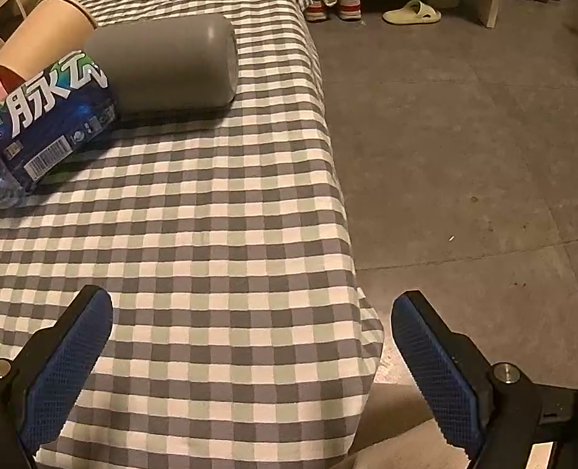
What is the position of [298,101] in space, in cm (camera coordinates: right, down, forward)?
(0.8, -9.6, 26.6)

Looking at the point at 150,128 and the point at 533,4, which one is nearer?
the point at 150,128

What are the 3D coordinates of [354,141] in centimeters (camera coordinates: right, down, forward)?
(17.0, -23.4, 94.4)

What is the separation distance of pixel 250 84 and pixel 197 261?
153mm

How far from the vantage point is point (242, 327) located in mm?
184

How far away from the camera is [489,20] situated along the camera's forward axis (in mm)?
1213

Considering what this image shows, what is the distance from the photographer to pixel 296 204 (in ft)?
0.721

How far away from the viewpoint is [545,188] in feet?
2.743

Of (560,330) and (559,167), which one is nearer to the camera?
(560,330)

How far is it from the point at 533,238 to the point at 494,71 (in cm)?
65.6

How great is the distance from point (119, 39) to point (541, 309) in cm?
86.7

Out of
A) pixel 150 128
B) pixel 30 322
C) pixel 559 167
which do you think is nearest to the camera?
pixel 30 322

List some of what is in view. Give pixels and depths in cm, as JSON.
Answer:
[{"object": "grey cylinder", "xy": [166, 67], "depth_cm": 22.0}, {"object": "grey-and-white checked cloth", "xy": [228, 203], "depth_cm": 22.2}, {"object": "blue-labelled plastic bottle", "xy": [44, 129], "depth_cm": 19.8}]

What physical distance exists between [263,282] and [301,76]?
0.173 meters

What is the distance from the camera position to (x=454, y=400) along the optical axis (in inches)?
3.04

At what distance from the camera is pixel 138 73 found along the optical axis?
0.220 meters

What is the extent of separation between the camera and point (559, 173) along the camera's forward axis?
2.814 feet

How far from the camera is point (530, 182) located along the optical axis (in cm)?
84.7
